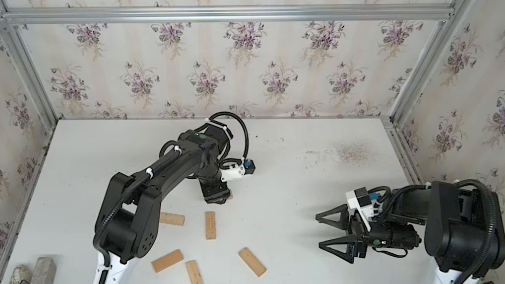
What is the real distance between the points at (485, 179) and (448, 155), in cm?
15.5
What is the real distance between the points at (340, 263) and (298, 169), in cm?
37.4
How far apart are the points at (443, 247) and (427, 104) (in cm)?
73.4
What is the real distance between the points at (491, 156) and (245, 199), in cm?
62.1
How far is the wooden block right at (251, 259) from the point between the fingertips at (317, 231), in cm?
18.5
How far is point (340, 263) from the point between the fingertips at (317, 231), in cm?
8.7
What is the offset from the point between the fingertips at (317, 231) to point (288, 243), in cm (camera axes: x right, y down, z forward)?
-4.6, 5.3, 10.3
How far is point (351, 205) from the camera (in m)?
0.78
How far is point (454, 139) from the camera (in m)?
1.02
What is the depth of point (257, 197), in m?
1.03
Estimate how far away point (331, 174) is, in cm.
110.4
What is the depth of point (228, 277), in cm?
88.5
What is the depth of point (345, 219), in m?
0.88
